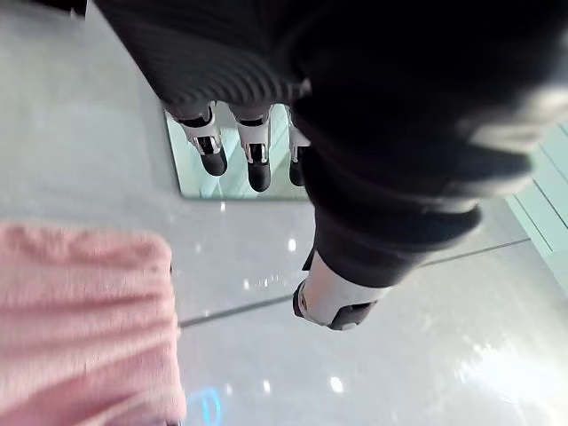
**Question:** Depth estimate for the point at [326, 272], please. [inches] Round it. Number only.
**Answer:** 4

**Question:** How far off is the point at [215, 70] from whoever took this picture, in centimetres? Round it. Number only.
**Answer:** 7

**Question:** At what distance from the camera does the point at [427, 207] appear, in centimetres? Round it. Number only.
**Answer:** 7

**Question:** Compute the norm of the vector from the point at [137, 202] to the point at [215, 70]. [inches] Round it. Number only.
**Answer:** 16

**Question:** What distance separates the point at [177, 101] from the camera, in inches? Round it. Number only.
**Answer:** 4

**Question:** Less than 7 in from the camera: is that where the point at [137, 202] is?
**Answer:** no

